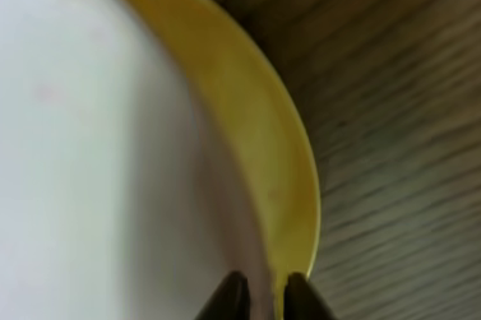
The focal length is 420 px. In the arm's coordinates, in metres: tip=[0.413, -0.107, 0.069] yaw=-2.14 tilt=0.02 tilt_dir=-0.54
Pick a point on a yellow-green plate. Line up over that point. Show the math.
Yellow-green plate: at (258, 131)
Spot straight below the gripper: (265, 173)
Gap right in the picture: about -0.003 m
Gap up in the picture: about 0.016 m
Picture right, in the arm's axes = (cos(yaw), sin(yaw)) = (cos(-2.14), sin(-2.14)) = (-0.539, -0.842)
Picture up, in the arm's axes = (-sin(yaw), cos(yaw)) = (0.842, -0.539)
Move = gap right * picture right + gap up * picture up = -0.003 * (-0.539, -0.842) + 0.016 * (0.842, -0.539) = (0.015, -0.006) m
New position = tip + move = (0.413, -0.107) + (0.015, -0.006) = (0.428, -0.113) m
Length of the move = sqrt(0.015^2 + (-0.006)^2) = 0.016 m
Lined up before the move (within 0.02 m)? 0.016 < 0.02, so yes
